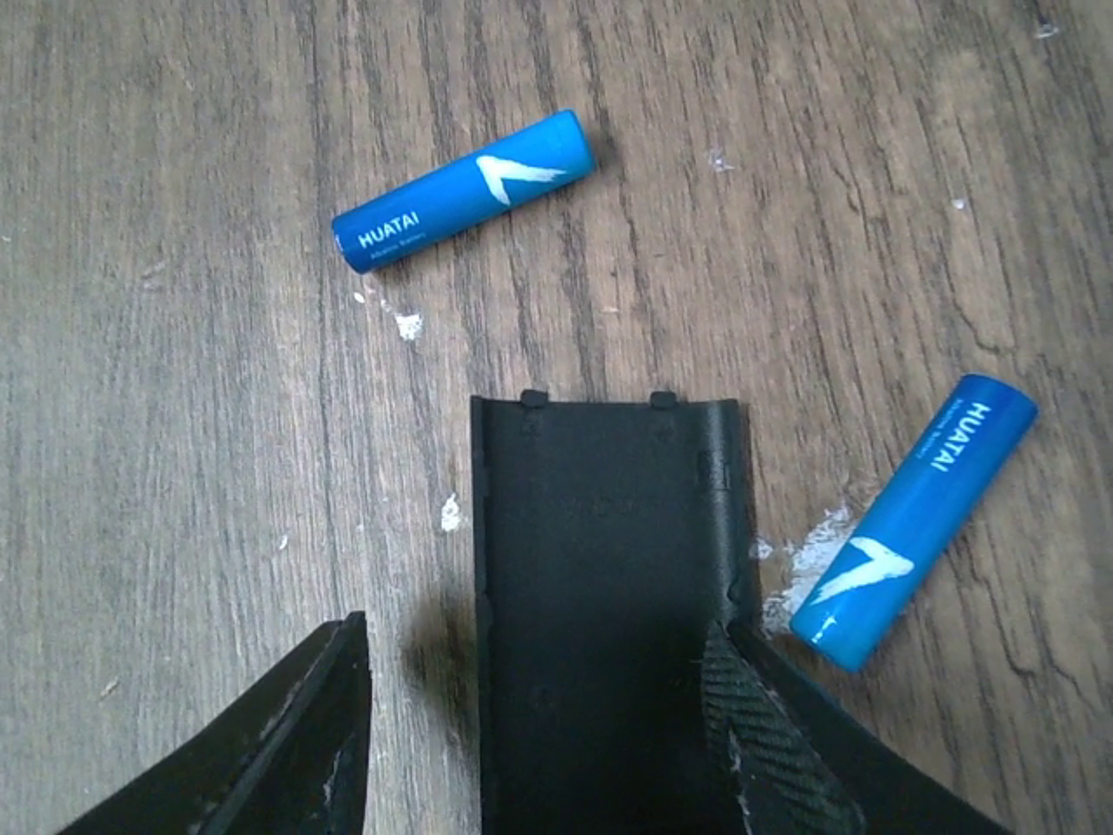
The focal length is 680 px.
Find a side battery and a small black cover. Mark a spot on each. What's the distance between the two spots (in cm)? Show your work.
Side battery: pixel (913, 522), depth: about 8.8 cm
Small black cover: pixel (600, 574), depth: about 10.0 cm
Gap in the image plane: about 4.1 cm
Depth gap = 10.0 - 8.8 = 1.2 cm
Total distance = sqrt(gap in the image plane^2 + depth gap^2) = sqrt(4.1^2 + 1.2^2) = 4.3 cm
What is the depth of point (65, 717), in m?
0.119
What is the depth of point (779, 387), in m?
0.102
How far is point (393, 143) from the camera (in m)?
0.119
